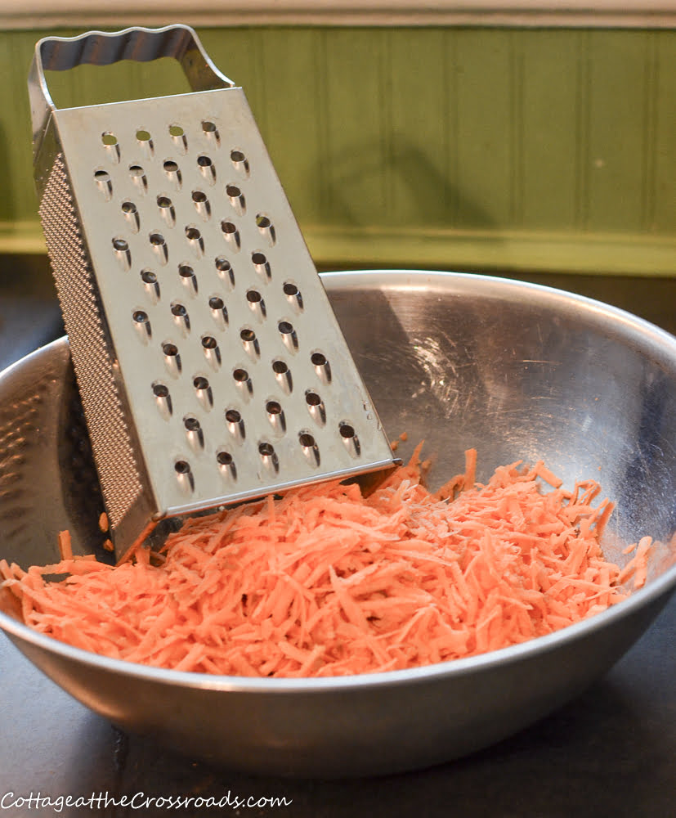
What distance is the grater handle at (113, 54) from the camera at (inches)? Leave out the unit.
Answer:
26.0
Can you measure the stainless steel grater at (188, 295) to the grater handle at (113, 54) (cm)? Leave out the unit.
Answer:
13.0
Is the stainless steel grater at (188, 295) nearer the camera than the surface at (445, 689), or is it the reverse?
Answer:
surface at (445, 689)
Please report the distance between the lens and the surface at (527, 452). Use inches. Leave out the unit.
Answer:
27.4
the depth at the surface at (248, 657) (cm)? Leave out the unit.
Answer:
54.1
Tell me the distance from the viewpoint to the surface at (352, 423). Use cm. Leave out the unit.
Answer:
60.5
